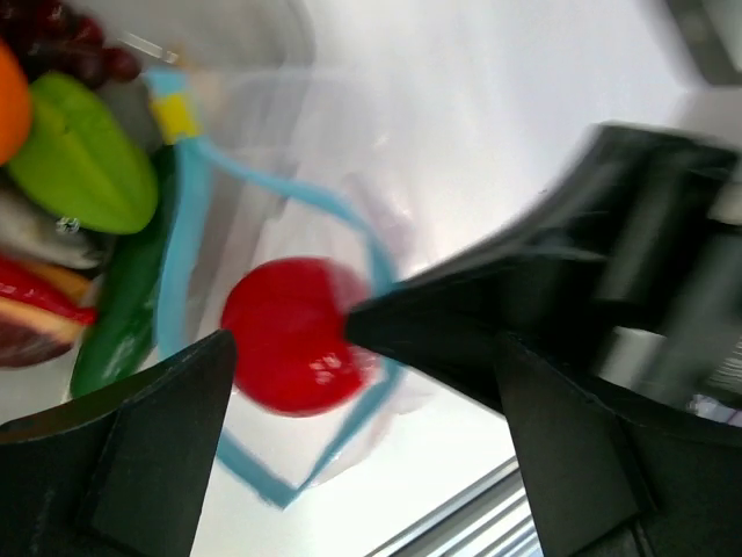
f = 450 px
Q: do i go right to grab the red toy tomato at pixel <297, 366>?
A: Nope
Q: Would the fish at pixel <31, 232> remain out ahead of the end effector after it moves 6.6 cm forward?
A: Yep
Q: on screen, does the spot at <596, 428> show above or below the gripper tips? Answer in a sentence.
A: In the photo, the spot at <596, 428> is below the gripper tips.
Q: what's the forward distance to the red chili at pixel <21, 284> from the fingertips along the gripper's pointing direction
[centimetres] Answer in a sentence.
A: Measured along the approach axis, the fingertips are short of the red chili at pixel <21, 284> by 6.4 cm.
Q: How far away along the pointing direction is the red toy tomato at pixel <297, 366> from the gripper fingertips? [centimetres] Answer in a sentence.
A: Counting only the direction the gripper points, the red toy tomato at pixel <297, 366> is ahead of the jaw tips by 0.9 cm.
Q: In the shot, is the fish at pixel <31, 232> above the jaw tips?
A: Yep.
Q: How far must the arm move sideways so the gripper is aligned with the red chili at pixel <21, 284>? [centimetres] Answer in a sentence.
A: The sideways correction needed to align the end effector with the red chili at pixel <21, 284> is 17.9 cm left.
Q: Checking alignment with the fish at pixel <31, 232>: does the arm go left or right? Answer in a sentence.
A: The side of the gripper that the fish at pixel <31, 232> is on is the left.
